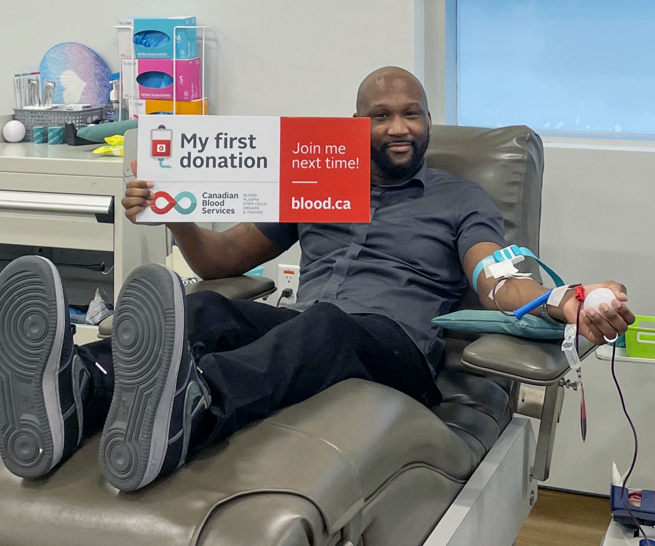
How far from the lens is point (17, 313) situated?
1.27 metres

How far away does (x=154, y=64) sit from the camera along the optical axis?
2623 millimetres

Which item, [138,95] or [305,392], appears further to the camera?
[138,95]

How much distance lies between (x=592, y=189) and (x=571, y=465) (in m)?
0.76

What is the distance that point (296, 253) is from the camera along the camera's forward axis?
2723 millimetres

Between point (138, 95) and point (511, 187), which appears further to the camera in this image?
point (138, 95)

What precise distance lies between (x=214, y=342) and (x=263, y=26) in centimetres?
130

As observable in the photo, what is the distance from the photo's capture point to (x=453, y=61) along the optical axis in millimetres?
2593

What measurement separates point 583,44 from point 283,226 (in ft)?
3.30

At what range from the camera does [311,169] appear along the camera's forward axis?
1871mm

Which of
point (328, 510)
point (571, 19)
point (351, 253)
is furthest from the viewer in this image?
point (571, 19)

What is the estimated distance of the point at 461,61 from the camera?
2.60 m

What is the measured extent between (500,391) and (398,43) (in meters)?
1.08

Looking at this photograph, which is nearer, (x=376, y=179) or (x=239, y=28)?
(x=376, y=179)

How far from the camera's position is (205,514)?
1.17m

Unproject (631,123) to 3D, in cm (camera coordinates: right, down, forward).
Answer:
(82, -40, 247)

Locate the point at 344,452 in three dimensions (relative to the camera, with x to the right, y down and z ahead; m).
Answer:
(0.02, 0.25, 1.28)

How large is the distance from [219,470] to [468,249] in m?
0.83

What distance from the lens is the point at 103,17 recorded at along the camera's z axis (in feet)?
9.11

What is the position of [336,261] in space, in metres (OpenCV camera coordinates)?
(0.02, -0.03, 1.99)

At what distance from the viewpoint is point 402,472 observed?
4.56 feet

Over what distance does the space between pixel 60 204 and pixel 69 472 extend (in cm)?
121

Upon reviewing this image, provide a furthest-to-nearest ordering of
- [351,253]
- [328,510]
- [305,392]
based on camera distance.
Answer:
[351,253] → [305,392] → [328,510]
